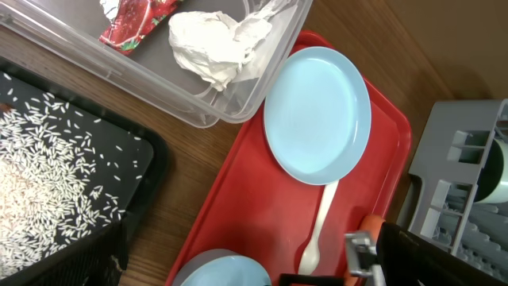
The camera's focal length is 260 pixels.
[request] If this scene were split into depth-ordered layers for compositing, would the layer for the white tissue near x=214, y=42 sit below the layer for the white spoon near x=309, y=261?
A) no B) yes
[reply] A) no
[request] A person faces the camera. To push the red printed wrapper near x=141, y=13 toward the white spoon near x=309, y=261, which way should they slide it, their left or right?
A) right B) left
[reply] B) left
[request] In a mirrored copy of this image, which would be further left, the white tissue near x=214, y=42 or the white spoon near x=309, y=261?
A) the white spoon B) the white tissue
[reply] A) the white spoon
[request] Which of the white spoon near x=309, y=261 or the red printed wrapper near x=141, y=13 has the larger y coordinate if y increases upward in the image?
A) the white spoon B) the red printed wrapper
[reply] B) the red printed wrapper
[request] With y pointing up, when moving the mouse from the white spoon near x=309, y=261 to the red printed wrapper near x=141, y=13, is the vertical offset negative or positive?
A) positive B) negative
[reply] A) positive
